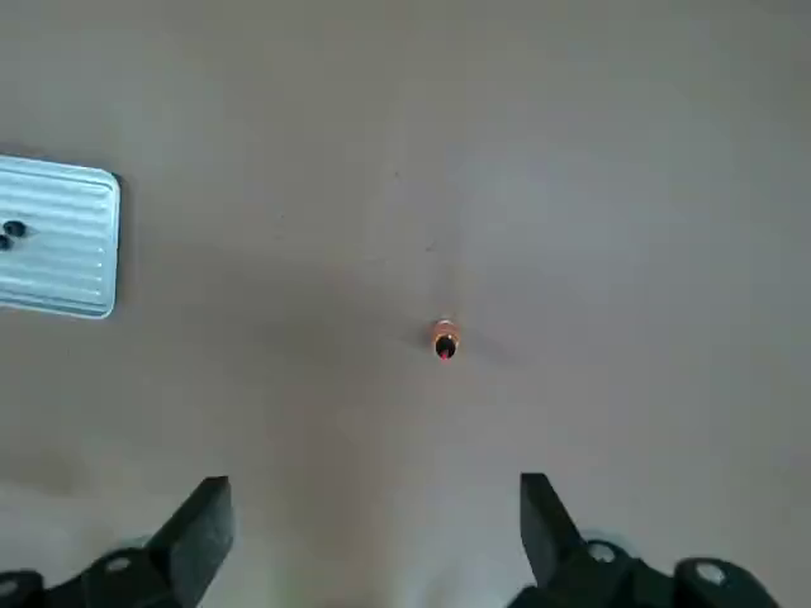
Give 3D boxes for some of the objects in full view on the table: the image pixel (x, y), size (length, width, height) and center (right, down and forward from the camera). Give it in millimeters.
small orange cylinder: [445, 333]; [30, 28, 91]; [48, 41, 592] mm

